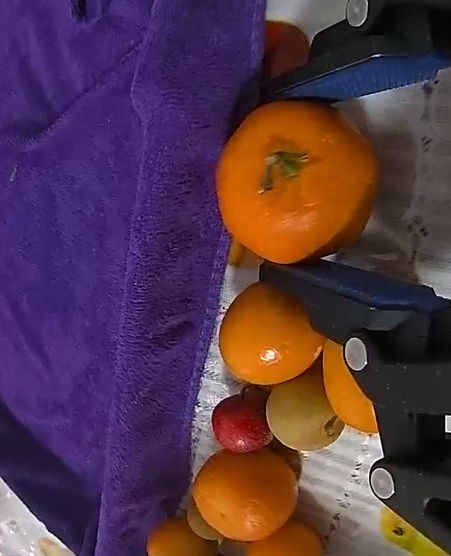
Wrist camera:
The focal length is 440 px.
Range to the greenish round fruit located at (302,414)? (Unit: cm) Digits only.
12.9

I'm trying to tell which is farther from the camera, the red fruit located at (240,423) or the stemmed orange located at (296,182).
red fruit

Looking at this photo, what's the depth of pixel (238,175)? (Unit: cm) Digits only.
10.5

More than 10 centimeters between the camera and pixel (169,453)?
Yep.

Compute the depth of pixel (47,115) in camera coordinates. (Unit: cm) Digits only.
18.1

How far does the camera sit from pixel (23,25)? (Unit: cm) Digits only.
17.8

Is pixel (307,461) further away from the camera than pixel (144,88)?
Yep.

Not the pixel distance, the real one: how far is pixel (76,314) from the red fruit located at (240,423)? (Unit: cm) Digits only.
10.1

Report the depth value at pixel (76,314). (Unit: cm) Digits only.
20.5

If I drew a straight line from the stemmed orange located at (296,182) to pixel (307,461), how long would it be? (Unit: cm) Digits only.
11.3

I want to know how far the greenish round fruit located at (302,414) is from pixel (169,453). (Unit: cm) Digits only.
7.9

